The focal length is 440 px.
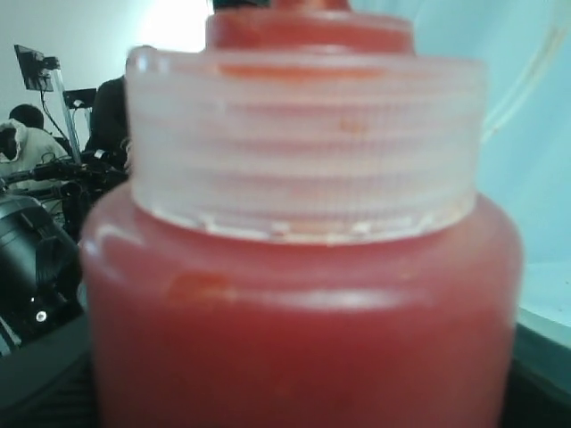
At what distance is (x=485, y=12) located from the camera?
73.4 centimetres

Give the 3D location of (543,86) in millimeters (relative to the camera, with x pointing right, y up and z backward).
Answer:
(364, 157, -624)

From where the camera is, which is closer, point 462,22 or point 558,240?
point 558,240

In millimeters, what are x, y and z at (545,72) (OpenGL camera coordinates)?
(364, 174, -619)

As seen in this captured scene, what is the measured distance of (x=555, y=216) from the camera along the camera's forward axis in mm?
630

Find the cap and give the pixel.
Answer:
[304, 144]

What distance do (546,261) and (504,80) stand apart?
286mm

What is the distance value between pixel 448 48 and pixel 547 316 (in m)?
0.506

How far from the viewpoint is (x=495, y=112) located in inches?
28.84

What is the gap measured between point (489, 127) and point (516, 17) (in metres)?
0.174

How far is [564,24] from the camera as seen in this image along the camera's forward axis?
0.575 meters

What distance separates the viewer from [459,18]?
811mm

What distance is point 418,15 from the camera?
3.150 ft

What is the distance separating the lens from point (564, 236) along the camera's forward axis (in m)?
0.617

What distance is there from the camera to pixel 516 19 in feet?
2.181

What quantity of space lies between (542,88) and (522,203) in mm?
177
